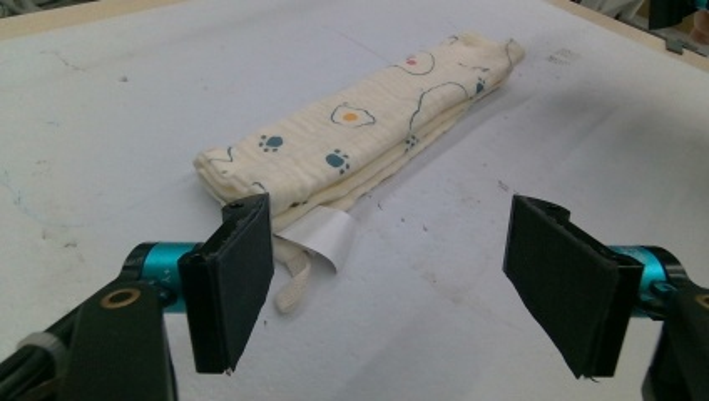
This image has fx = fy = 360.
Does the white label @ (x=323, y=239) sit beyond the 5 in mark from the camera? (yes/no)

yes

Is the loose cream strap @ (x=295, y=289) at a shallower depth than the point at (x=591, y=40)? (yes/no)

yes

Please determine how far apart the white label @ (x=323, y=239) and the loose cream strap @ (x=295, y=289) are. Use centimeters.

Around 2.9 cm.

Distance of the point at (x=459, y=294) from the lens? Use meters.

Its depth is about 0.194 m.

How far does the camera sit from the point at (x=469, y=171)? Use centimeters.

The depth is 25.7 cm.

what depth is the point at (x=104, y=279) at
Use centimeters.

The camera is 17.2 cm from the point at (x=104, y=279).

